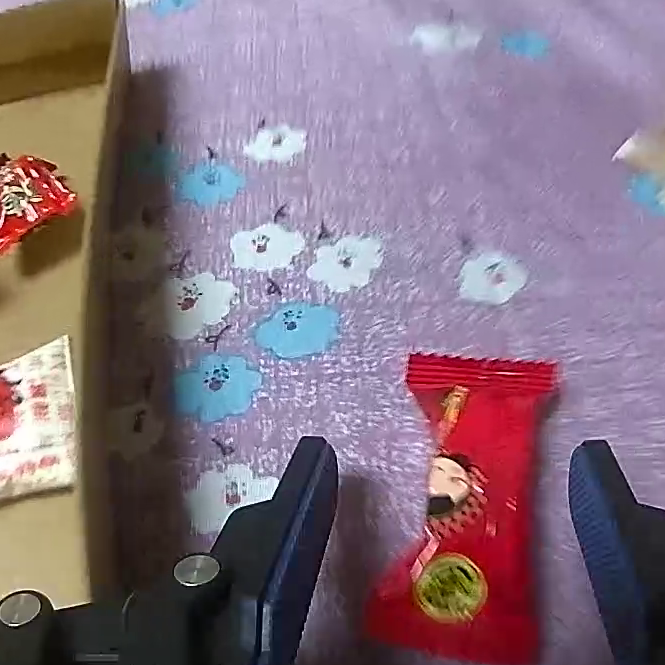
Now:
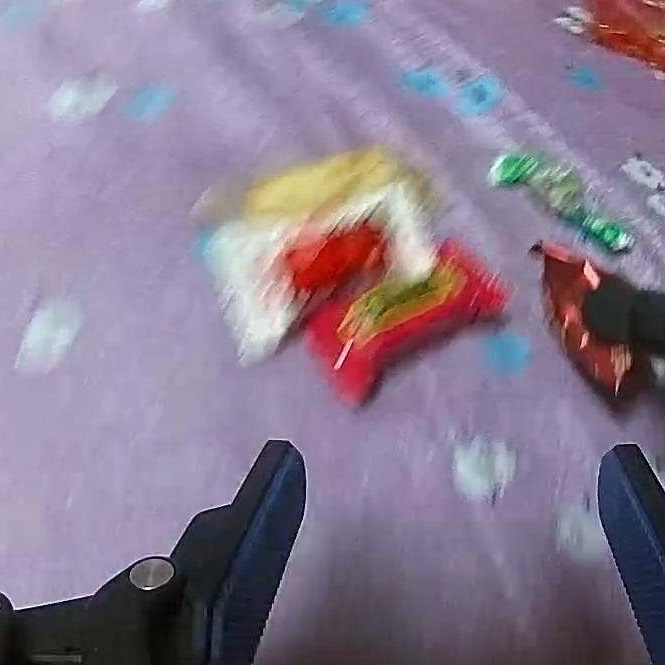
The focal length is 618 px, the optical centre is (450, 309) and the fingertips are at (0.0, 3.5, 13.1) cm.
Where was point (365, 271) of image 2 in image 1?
out of view
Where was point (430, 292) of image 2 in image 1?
out of view
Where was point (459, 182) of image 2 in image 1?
out of view
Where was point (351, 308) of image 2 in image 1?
out of view
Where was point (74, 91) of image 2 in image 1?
[434, 32]
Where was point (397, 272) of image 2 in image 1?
out of view
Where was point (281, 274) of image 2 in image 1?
out of view
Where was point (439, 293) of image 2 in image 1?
out of view
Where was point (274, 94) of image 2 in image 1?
[646, 48]
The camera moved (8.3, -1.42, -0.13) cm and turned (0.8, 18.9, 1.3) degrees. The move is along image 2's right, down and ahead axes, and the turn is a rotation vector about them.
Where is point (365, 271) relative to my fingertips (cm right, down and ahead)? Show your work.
Match in image 1: out of view, so can't triangulate
Estimated depth ≈ 20.7 cm
Right of the camera = (x - centre x) × depth / focal length = (365 - 450) × 20.7 / 618 = -2.8 cm
Down from the camera = (y - centre y) × depth / focal length = (271 - 309) × 20.7 / 618 = -1.3 cm
Offset = (right, down, depth) - fingertips = (-2.8, -1.3, 20.7) - (0.0, 3.5, 13.1) = (-2.8, -4.8, 7.6) cm
Between the fingers? no
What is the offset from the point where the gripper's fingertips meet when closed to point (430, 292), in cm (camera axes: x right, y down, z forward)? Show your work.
Match in image 1: out of view, so can't triangulate
Estimated depth ≈ 21.0 cm
Right of the camera = (x - centre x) × depth / focal length = (430 - 450) × 21.0 / 618 = -0.7 cm
Down from the camera = (y - centre y) × depth / focal length = (292 - 309) × 21.0 / 618 = -0.6 cm
Offset = (right, down, depth) - fingertips = (-0.7, -0.6, 21.0) - (0.0, 3.5, 13.1) = (-0.7, -4.1, 7.9) cm
Between the fingers? no
